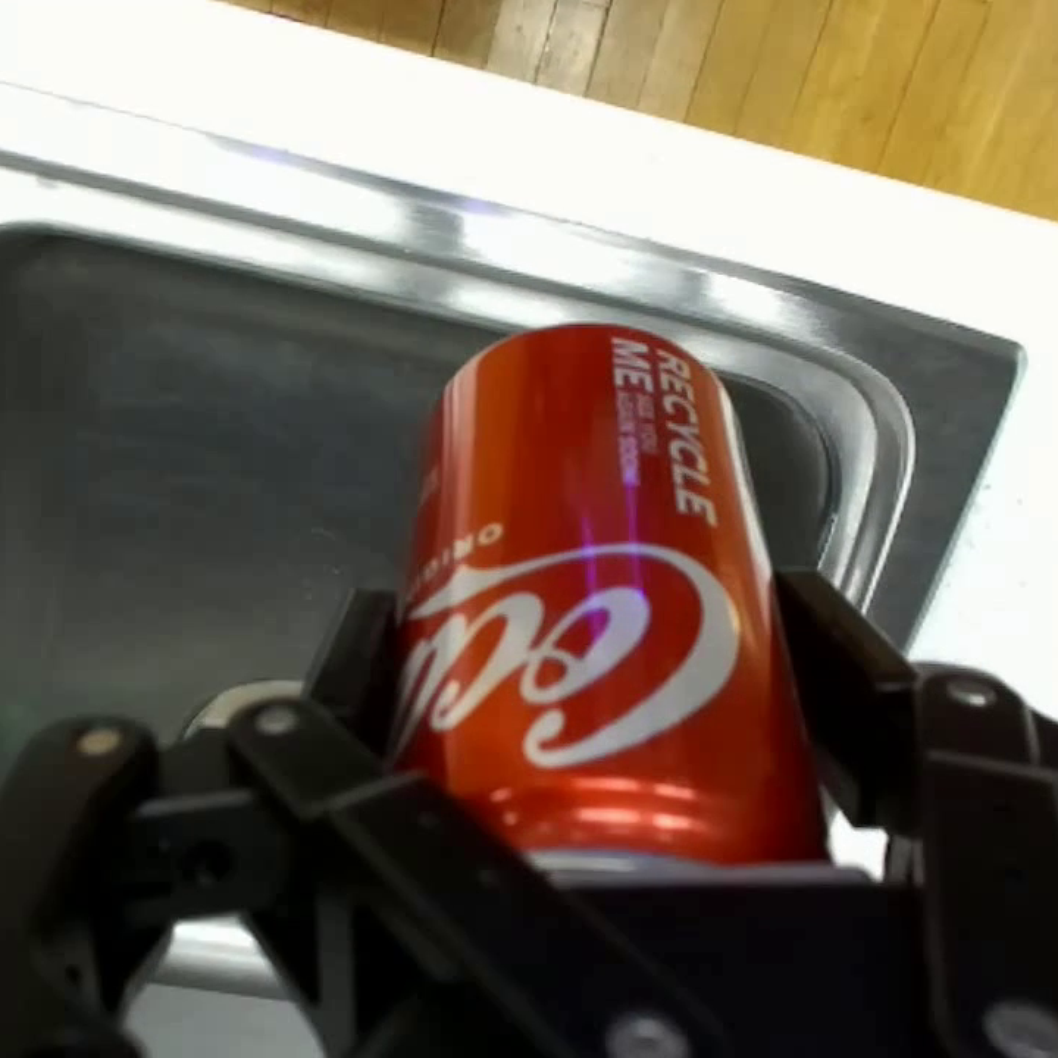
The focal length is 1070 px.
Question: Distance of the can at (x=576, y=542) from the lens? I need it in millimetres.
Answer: 141

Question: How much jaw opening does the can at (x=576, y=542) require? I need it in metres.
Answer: 0.051

